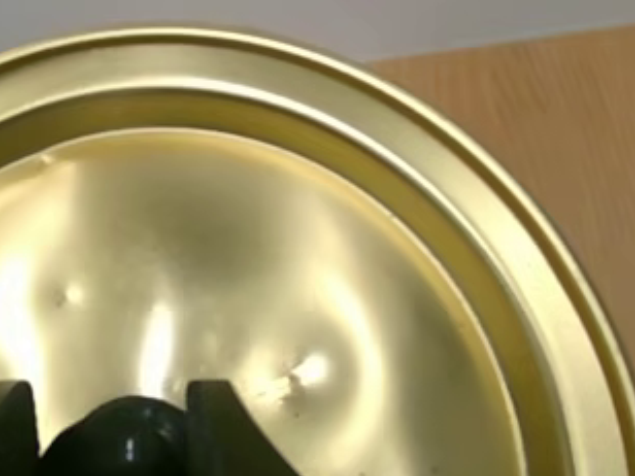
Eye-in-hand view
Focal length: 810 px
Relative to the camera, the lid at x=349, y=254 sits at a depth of 15 cm.
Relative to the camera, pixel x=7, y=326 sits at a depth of 14 cm.
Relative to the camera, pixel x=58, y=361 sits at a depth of 14 cm.
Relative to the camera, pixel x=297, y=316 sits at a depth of 14 cm.
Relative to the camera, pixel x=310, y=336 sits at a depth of 14 cm.
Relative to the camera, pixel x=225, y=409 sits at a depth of 11 cm.
